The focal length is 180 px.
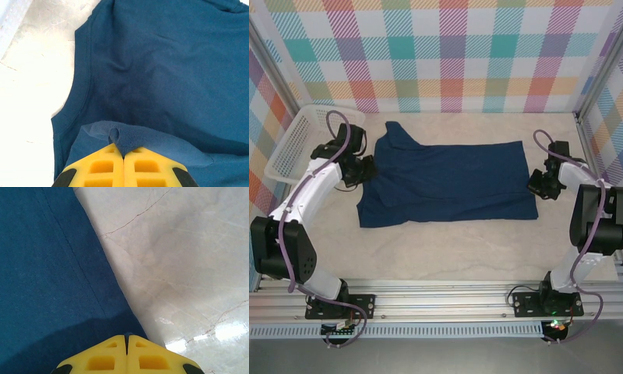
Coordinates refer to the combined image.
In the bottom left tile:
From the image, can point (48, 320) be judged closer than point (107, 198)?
No

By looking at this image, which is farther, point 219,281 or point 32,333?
point 32,333

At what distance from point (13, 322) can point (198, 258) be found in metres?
0.151

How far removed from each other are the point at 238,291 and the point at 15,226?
0.150 meters

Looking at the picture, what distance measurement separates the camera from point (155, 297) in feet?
0.366

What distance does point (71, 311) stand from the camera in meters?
0.129

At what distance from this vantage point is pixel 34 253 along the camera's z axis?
124 mm

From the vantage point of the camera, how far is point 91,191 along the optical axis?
10.4 cm

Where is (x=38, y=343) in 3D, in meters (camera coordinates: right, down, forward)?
(-0.072, 0.053, 0.145)

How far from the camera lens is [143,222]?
0.333 feet

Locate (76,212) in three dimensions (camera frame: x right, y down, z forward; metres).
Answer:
(-0.030, -0.043, 0.109)

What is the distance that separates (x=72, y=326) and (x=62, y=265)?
0.154ft

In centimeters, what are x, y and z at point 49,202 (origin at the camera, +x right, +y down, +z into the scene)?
(-4.8, -5.0, 11.1)

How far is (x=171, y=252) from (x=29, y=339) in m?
0.133

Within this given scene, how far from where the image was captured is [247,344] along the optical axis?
0.105 metres

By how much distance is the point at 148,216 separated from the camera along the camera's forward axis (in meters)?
0.100

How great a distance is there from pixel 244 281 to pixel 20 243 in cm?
14.7

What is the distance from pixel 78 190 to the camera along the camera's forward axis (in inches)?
4.17

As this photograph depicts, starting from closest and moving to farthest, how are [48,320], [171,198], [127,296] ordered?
[171,198]
[127,296]
[48,320]

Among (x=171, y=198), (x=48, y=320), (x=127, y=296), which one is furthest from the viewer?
(x=48, y=320)

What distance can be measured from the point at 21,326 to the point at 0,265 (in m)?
0.052

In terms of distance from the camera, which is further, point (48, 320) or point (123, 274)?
point (48, 320)

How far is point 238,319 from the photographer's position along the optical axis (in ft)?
0.336
